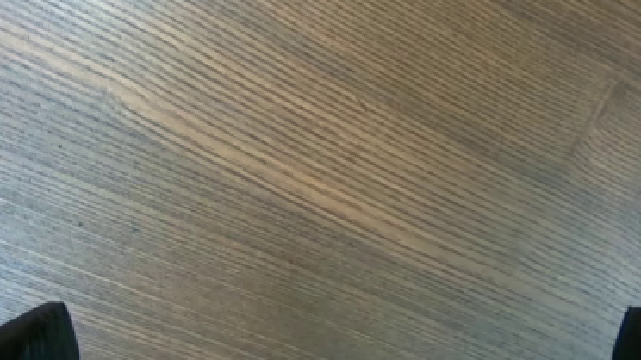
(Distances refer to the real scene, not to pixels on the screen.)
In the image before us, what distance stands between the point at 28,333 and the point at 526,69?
181 mm

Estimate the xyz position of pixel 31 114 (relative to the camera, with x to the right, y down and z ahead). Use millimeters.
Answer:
(-100, -23, 199)

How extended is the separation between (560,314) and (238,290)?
0.132 meters

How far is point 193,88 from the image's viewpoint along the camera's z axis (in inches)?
7.87

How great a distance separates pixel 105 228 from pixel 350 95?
0.333 feet

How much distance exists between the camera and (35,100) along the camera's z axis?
19.8 centimetres

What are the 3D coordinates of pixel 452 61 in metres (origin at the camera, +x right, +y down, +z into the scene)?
(0.049, -0.044, 0.203)

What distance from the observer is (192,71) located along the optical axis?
0.198 meters

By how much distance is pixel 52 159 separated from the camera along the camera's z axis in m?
0.203

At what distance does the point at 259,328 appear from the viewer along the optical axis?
223 millimetres

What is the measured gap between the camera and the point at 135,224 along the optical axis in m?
0.210

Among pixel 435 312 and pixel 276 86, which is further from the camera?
pixel 435 312

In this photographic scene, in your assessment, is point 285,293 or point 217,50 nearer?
point 217,50

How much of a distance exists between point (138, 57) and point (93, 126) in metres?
0.029

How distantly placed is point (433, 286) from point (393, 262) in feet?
0.064

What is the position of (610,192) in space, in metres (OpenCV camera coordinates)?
(0.117, 0.005, 0.218)

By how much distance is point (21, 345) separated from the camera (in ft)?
0.277

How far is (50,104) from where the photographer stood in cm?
19.8

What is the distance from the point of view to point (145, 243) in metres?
0.212

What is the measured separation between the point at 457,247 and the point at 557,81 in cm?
7.5

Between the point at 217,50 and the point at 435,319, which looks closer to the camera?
the point at 217,50
